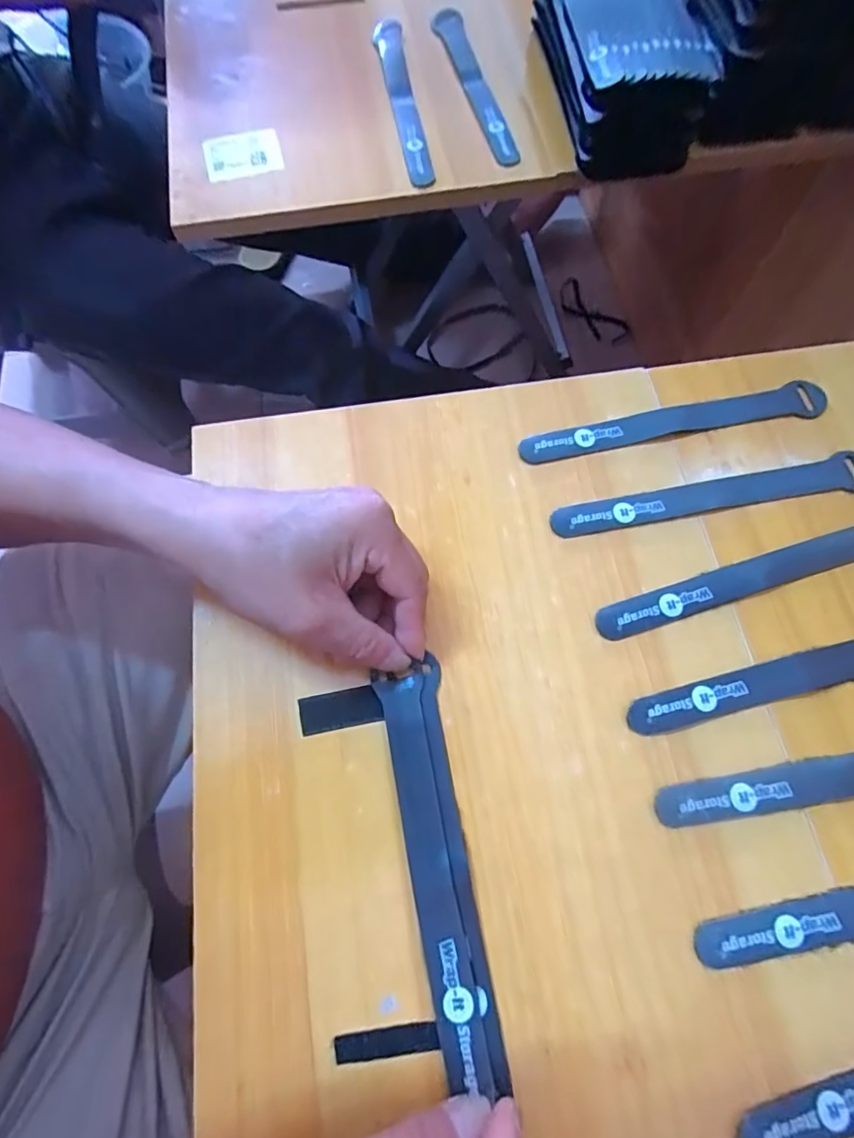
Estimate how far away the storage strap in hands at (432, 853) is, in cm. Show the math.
Edges: (414, 666), (489, 1100)
True size ≈ 21.1 cm
Size in pixels = √((489 − 414)² + (1100 − 666)²) = 440 px
Focal length ≈ 520 px
Distance from the camera = focal length × true size ÷ size in pixels = 520 × 21.1 ÷ 440 = 24.9 cm
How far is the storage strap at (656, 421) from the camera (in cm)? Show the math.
Edges: (517, 448), (825, 395)
True size ≈ 19.8 cm
Size in pixels = √((825 − 517)² + (448 − 395)²) = 313 px
Distance from the camera = focal length × true size ÷ size in pixels = 520 × 19.8 ÷ 313 = 32.9 cm
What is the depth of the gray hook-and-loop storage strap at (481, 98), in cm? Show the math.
Edges: (440, 11), (516, 165)
True size ≈ 15.0 cm
Size in pixels = √((516 − 440)² + (165 − 11)²) = 172 px
Distance from the camera = focal length × true size ÷ size in pixels = 520 × 15.0 ÷ 172 = 45.3 cm
